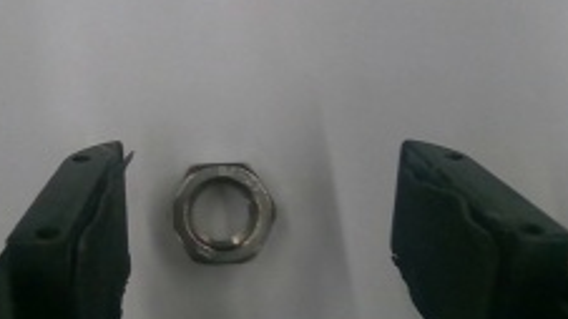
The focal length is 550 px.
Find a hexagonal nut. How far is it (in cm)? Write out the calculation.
Pixel: (212, 252)
Edges: (174, 213), (275, 213)
Apparent size = 275 − 174 = 101 px
Real size ≈ 2.1 cm
Depth = focal length × real size / apparent size = 550 × 2.1 / 101 = 11.4 cm
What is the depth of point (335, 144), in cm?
12.5
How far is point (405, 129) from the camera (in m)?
0.126
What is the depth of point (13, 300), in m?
0.065
